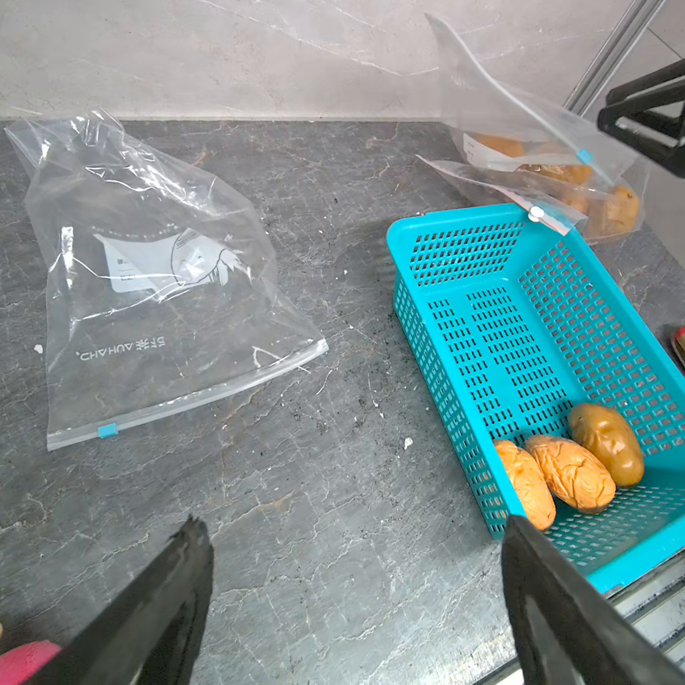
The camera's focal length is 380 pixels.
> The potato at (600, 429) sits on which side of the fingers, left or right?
right
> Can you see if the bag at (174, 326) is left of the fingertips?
Yes.
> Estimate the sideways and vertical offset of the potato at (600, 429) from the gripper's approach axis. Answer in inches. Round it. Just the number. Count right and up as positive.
[10, -7]
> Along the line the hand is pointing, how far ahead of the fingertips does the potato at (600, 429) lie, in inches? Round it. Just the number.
10
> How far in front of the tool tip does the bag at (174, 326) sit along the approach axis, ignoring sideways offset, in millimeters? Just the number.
303
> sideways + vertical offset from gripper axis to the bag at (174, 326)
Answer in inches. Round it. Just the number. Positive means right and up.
[-8, -4]
